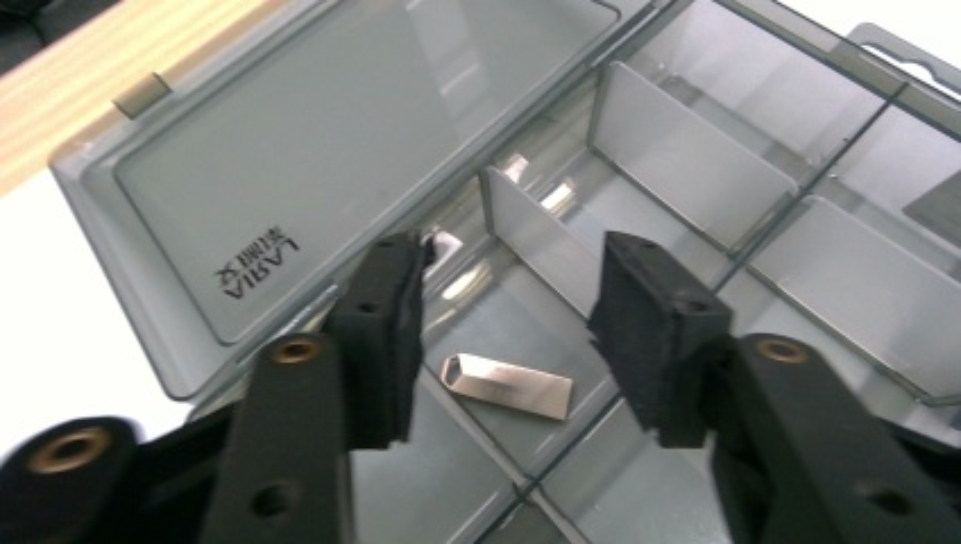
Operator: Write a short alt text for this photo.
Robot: Robot gripper over a small metal item in a divided plastic box
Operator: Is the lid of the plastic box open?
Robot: Yes, it's open.
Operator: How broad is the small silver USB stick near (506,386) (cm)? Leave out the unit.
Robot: 1.2
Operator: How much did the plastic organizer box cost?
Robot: Can't tell from the photo.
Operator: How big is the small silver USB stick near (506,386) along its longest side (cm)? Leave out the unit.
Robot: 3.9
